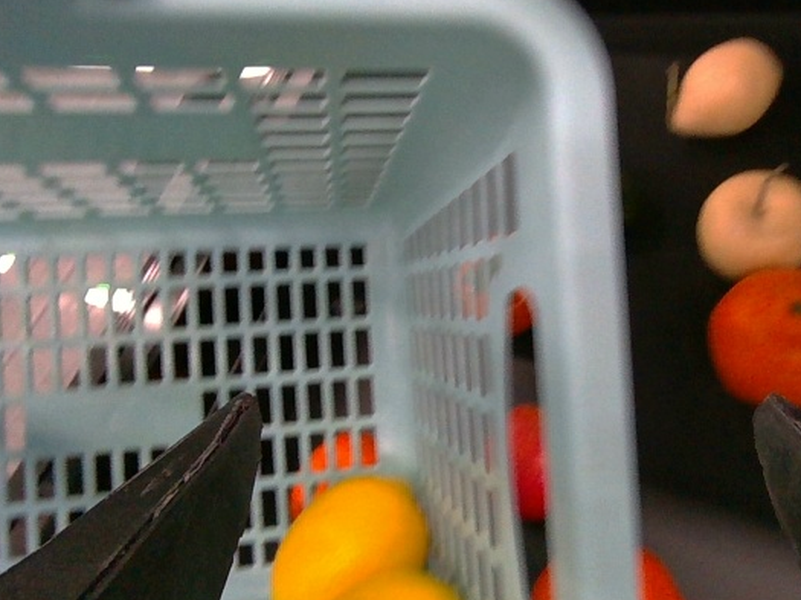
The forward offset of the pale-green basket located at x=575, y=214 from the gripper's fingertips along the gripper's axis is 6.7cm.
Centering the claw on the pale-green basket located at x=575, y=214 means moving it 2.3cm to the right and 0.7cm up.
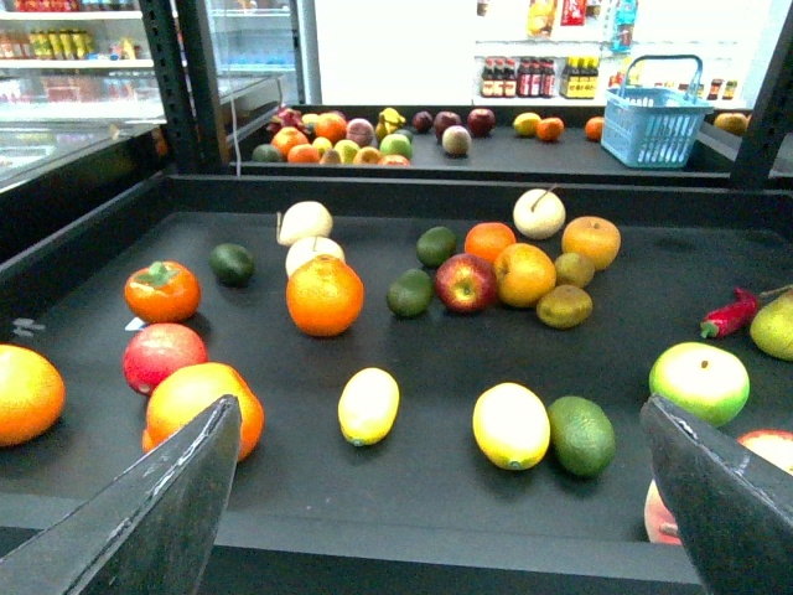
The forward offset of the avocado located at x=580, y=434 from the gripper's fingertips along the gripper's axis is 24.6cm.
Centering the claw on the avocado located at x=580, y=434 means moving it 15.5cm to the right and 25.1cm down.
